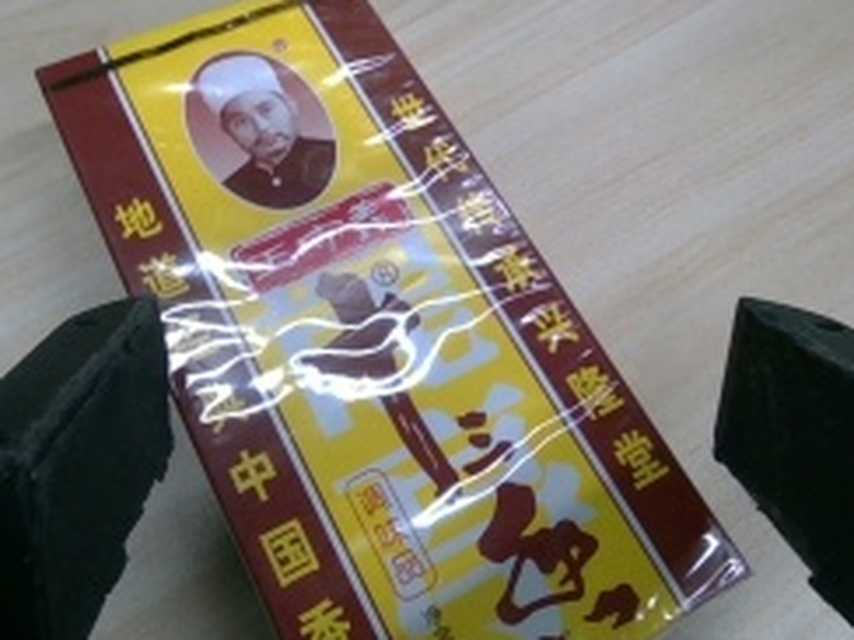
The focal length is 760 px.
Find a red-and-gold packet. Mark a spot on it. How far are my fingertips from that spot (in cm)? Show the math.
Where the fingertips would meet: at (442, 344), depth ≈ 11.4 cm
Red-and-gold packet: at (477, 533), depth ≈ 10.0 cm
Forward = object depth − fingertip depth = 10.0 − 11.4 = -1.4 cm
Right of the fingertips ≈ 0.4 cm
Down from the fingertips ≈ 2.4 cm
Total distance = √(forward² + right² + down²) = √((-1.4)² + 0.4² + 2.4²) = 2.8 cm
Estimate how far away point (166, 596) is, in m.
0.118
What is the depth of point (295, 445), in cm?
10.4
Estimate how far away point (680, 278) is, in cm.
14.6
